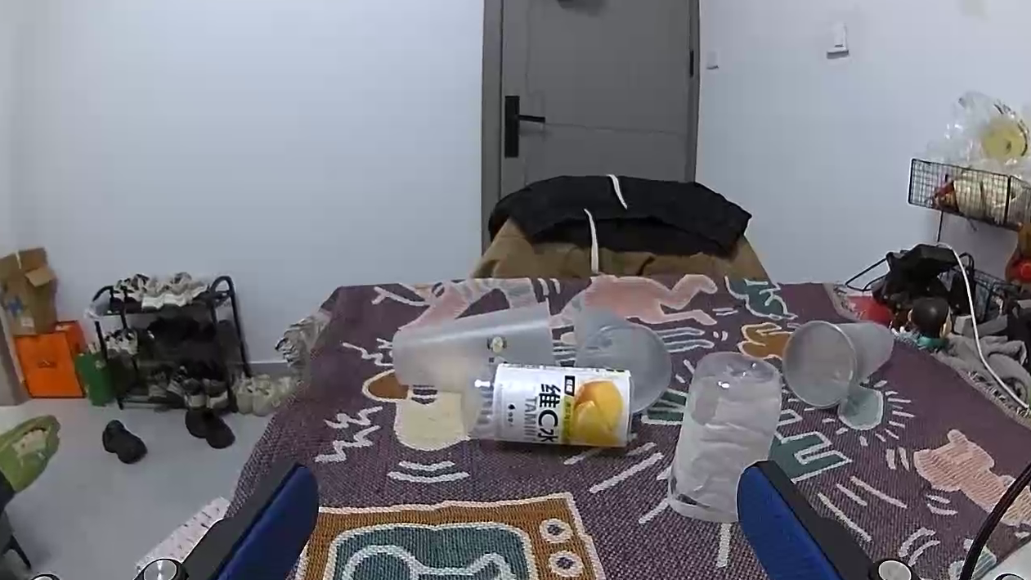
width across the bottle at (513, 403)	6cm.
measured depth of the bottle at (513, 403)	37cm.
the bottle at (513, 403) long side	13cm.
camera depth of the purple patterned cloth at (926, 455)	34cm.
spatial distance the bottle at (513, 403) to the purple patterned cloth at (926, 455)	39cm.
